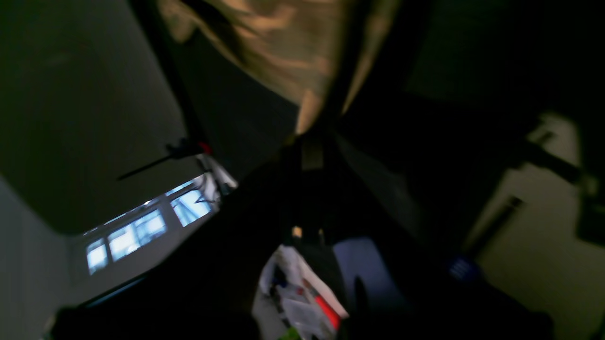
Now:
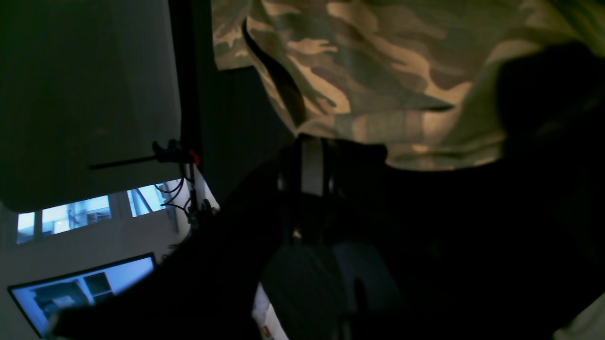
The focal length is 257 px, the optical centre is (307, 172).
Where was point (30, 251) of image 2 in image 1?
[107, 275]
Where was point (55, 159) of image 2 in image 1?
[89, 180]
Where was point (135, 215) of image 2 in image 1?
[185, 225]
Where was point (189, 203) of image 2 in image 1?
[217, 194]
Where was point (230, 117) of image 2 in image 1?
[207, 88]
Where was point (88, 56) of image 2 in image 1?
[84, 79]
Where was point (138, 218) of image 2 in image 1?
[187, 226]
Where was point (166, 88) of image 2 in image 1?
[160, 90]
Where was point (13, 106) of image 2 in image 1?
[39, 142]
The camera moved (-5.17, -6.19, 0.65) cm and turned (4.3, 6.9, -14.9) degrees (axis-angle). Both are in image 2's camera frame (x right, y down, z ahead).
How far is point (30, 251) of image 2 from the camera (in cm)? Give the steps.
In image 1: (107, 275)
Lens distortion: too large to triangulate
Estimated depth ≈ 171.3 cm
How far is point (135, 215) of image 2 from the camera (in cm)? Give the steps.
In image 1: (185, 225)
Lens distortion: small
Corrected for the turn = (185, 225) rotated by (-4.3, -6.9, 14.9) degrees = (129, 209)
Disparity in x = 129 − 135 = -6 px, too small to triangulate
Estimated depth ≈ 210.8 cm
